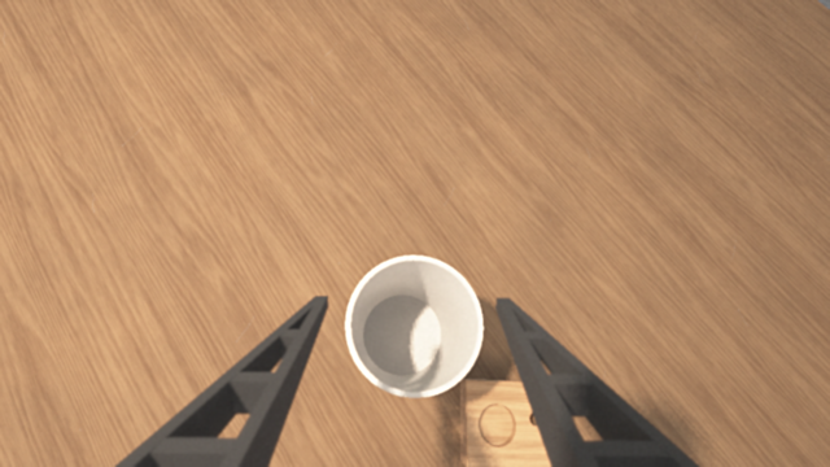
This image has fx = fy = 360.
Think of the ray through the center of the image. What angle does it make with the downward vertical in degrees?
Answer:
Approx. 21°
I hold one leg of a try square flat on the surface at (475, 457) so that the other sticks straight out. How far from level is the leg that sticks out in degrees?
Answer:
Approx. 89°
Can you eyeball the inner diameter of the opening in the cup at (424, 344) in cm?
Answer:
Approx. 6 cm
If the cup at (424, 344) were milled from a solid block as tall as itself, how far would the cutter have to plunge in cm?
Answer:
Approx. 7 cm
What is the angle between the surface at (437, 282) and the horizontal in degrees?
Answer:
Approx. 86°
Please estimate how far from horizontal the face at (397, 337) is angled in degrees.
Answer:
Approx. 0°
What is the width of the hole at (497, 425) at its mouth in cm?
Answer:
Approx. 2 cm
